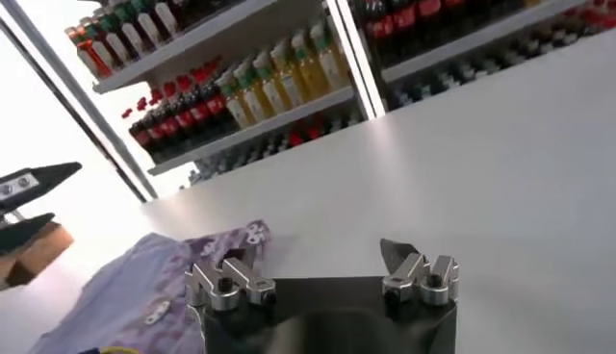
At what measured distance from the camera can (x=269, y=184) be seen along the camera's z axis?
0.507 m

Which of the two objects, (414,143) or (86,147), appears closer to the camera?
(414,143)

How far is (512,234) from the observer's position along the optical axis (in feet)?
0.793

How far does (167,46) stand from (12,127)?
1.781 metres

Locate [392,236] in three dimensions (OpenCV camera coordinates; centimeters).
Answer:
(7.5, 5.1, 29.6)

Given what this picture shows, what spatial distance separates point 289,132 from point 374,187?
0.992 metres

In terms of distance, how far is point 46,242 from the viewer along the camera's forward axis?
6.941ft

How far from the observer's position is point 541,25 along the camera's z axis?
3.505ft

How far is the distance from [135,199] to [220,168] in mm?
1325

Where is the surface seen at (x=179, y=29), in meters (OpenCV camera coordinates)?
(-0.438, -0.501, 1.047)

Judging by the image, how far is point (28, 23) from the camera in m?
1.696

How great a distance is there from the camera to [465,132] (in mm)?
384

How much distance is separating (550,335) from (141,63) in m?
1.267

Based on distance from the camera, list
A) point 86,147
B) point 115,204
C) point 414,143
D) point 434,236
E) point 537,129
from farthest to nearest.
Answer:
1. point 115,204
2. point 86,147
3. point 414,143
4. point 537,129
5. point 434,236

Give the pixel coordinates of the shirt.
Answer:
(144,288)

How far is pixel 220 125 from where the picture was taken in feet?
3.867

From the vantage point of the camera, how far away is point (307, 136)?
117.9 centimetres

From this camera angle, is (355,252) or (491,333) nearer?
(491,333)
